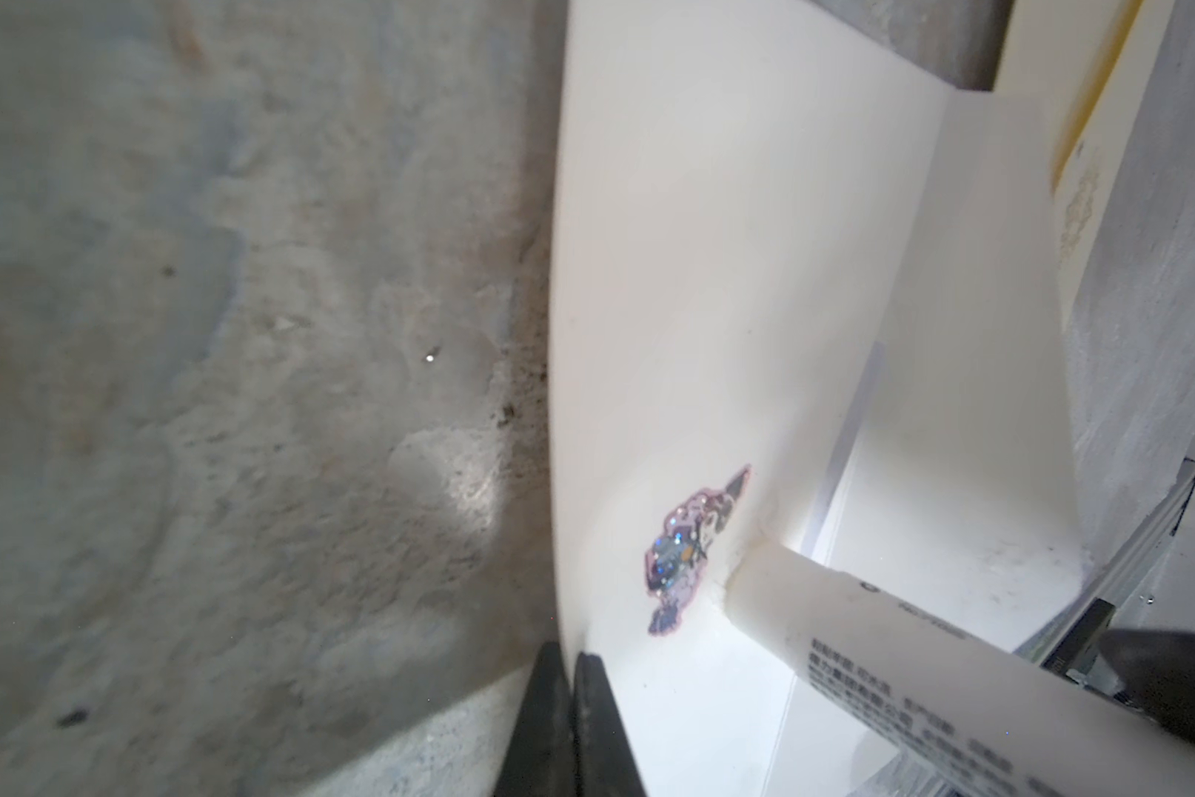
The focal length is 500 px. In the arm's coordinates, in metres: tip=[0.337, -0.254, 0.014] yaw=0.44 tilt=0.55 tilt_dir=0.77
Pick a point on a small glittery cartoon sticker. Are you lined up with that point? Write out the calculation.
Small glittery cartoon sticker: pixel (677, 558)
Where the gripper would land: (537, 646)
Gap right in the image ≈ 0.033 m
Gap up in the image ≈ 0.009 m
Image right, in the arm's axes = (cos(yaw), sin(yaw)) = (cos(0.44), sin(0.44)) = (0.905, 0.426)
Image up, in the arm's axes = (-sin(yaw), cos(yaw)) = (-0.426, 0.905)
Move = gap right * image right + gap up * image up = 0.033 * (0.905, 0.426) + 0.009 * (-0.426, 0.905) = (0.026, 0.022) m
New position = tip + move = (0.337, -0.254) + (0.026, 0.022) = (0.363, -0.232) m
Length of the move = sqrt(0.026^2 + 0.022^2) = 0.034 m
Lined up (within 0.02 m)? 0.034 >= 0.02, so no
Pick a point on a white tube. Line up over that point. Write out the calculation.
White tube: pixel (997, 721)
Where the gripper would land: (537, 646)
Gap right in the image ≈ 0.057 m
Gap up in the image ≈ 0.003 m
Image right, in the arm's axes = (cos(yaw), sin(yaw)) = (cos(0.44), sin(0.44)) = (0.905, 0.426)
Image up, in the arm's axes = (-sin(yaw), cos(yaw)) = (-0.426, 0.905)
Move = gap right * image right + gap up * image up = 0.057 * (0.905, 0.426) + 0.003 * (-0.426, 0.905) = (0.050, 0.027) m
New position = tip + move = (0.337, -0.254) + (0.050, 0.027) = (0.387, -0.227) m
Length of the move = sqrt(0.050^2 + 0.027^2) = 0.057 m
Lined up to begin with (within 0.02 m)? 0.057 >= 0.02, so no
